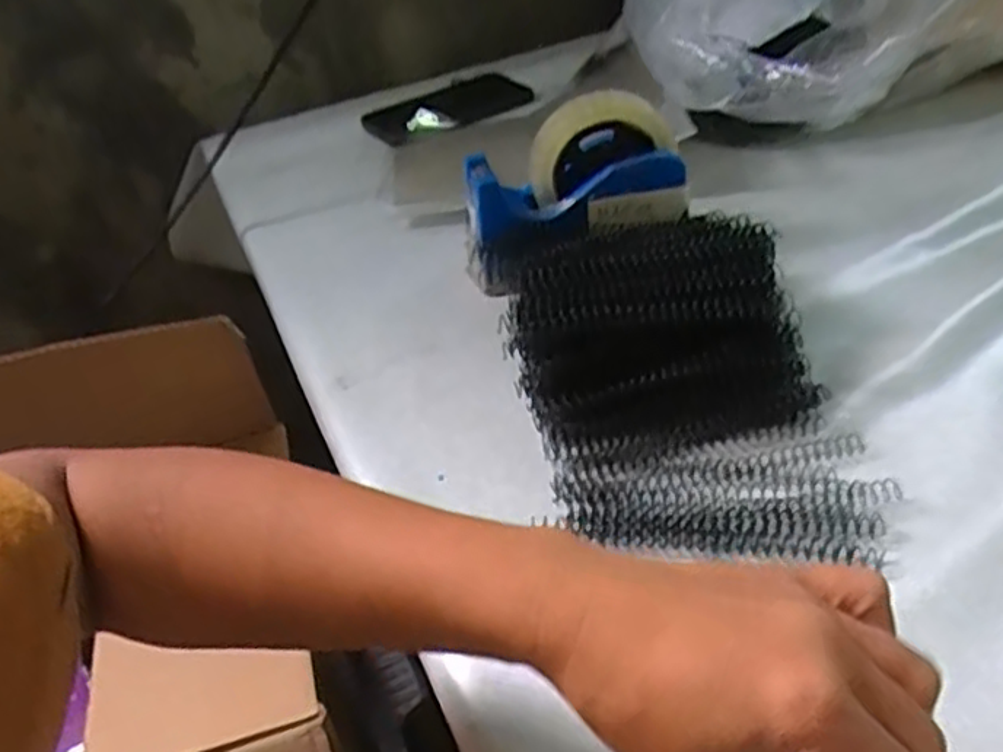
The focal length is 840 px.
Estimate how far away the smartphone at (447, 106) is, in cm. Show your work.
Edges: (371, 135), (522, 83)
Physical size across the view: about 16.5 cm
Apparent size = sqrt((522 - 371)^2 + (135 - 83)^2) = 160 px
Depth = focal length * physical size / apparent size = 840 * 16.5 / 160 = 86.6 cm
